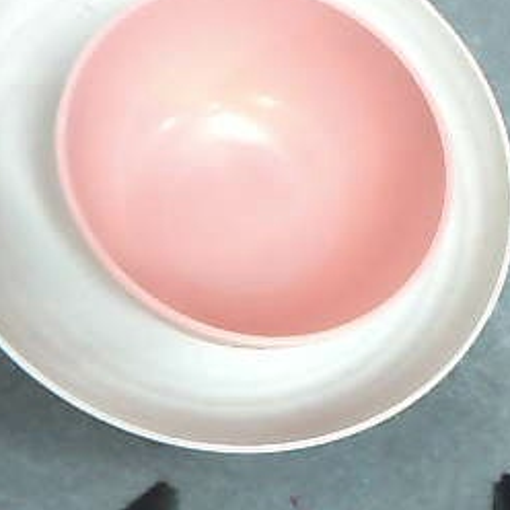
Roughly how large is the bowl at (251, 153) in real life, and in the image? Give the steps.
Real span ≈ 12.4 cm
Edges: (140, 1), (363, 316)
Span in pixels = √((363 - 140)² + (316 - 1)²) = 386 px
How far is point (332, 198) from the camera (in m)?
0.336
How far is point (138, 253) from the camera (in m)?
0.308
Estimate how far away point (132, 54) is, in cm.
30.6
